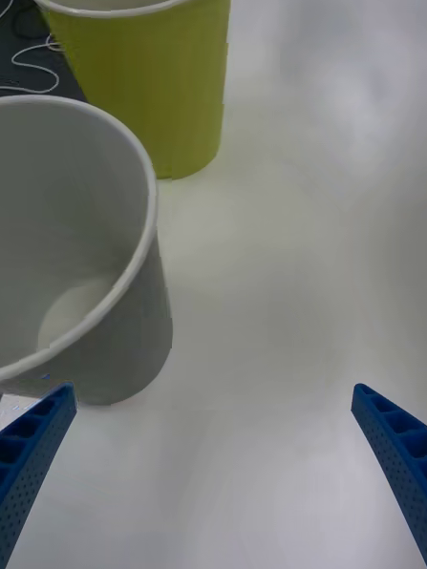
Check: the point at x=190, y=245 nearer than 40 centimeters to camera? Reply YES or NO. NO
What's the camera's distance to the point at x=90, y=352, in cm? 21.6 centimeters
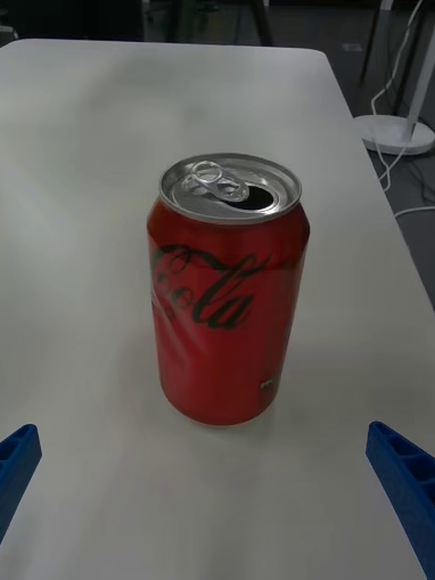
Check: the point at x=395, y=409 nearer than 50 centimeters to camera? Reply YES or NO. YES
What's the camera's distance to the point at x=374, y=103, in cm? 295.3 centimeters
